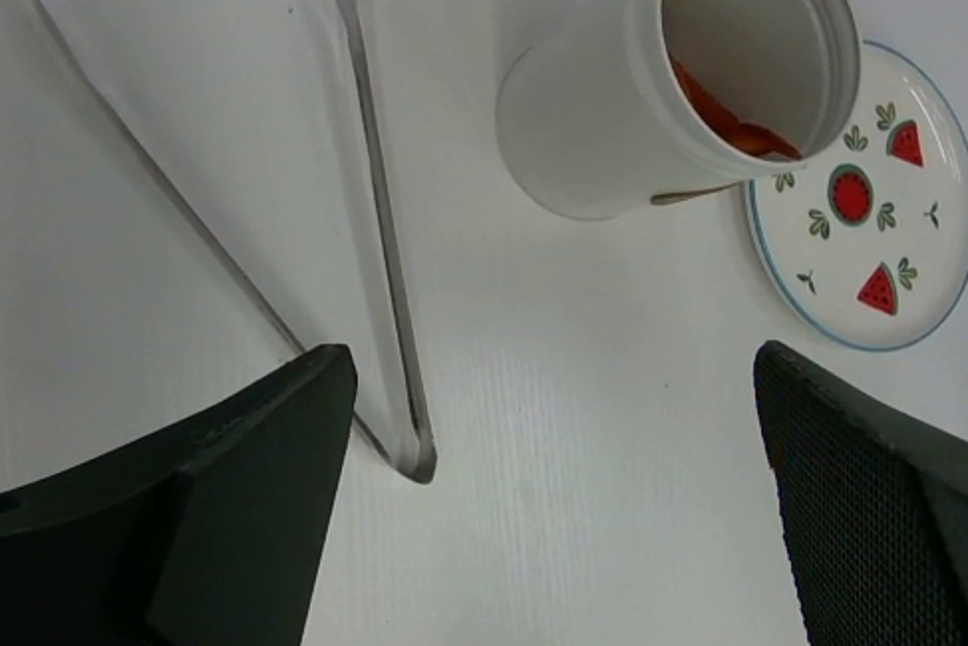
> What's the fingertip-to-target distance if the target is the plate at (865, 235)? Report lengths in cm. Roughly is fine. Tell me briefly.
approx 42 centimetres
